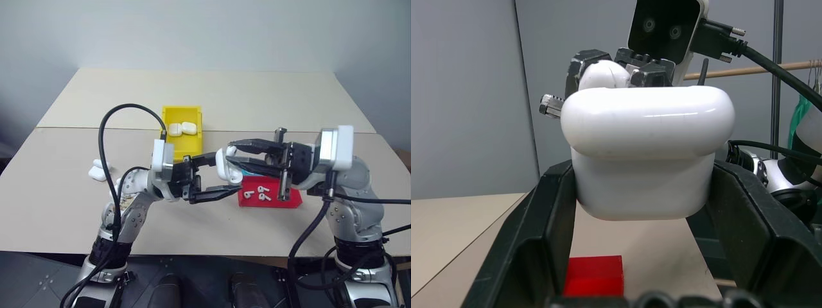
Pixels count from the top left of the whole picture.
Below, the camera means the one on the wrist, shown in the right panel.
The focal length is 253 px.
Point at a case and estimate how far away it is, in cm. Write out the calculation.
Location: (649, 155)
Edges: (571, 154), (714, 152)
Size in the image = √((714 - 571)² + (154 - 152)²) = 143 px
Actual size ≈ 4.5 cm
Depth = focal length × actual size / size in the image = 253 × 4.5 / 143 = 8.0 cm
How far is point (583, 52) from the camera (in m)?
0.122
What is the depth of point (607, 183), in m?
0.086
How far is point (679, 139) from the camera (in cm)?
7.1
